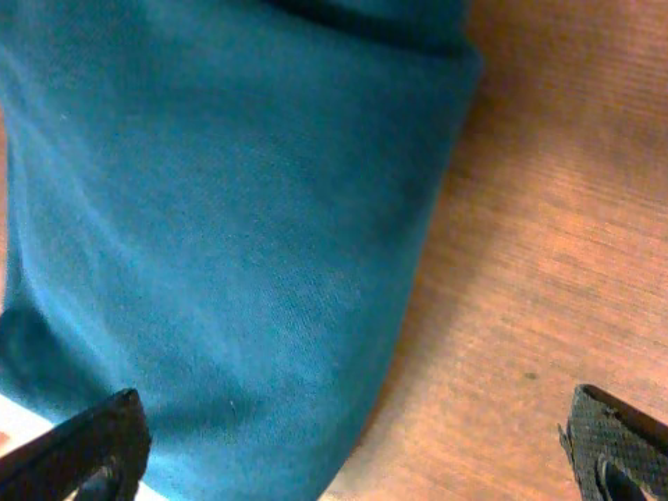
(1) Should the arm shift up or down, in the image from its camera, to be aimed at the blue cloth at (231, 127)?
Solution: Up.
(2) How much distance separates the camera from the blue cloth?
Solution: 10.2 cm.
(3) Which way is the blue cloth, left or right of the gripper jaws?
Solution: Left.
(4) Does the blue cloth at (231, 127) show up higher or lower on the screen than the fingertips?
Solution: Higher.
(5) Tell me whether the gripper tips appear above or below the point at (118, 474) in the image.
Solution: Above.
